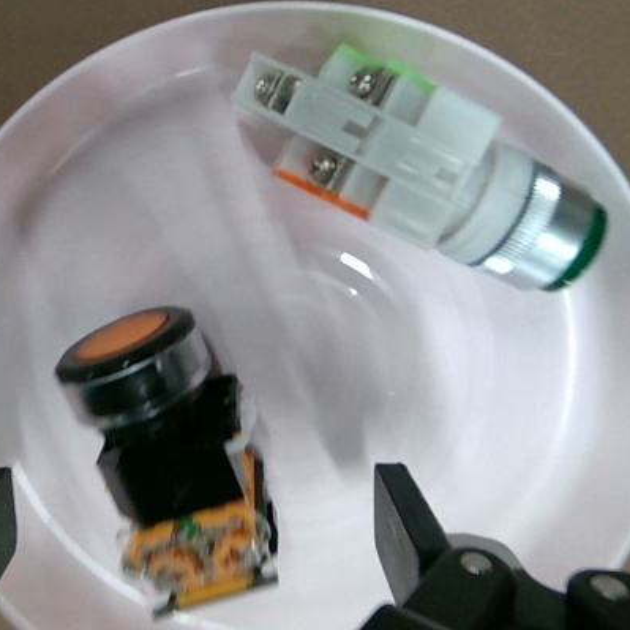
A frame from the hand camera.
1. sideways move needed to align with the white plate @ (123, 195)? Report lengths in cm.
1.6 cm left
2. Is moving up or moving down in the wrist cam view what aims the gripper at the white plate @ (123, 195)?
up
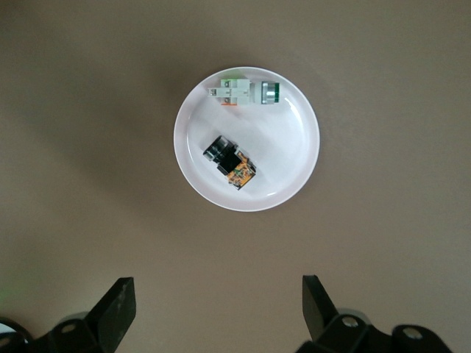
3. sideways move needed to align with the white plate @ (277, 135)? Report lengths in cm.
6.3 cm right
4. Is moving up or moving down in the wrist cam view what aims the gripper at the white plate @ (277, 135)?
up
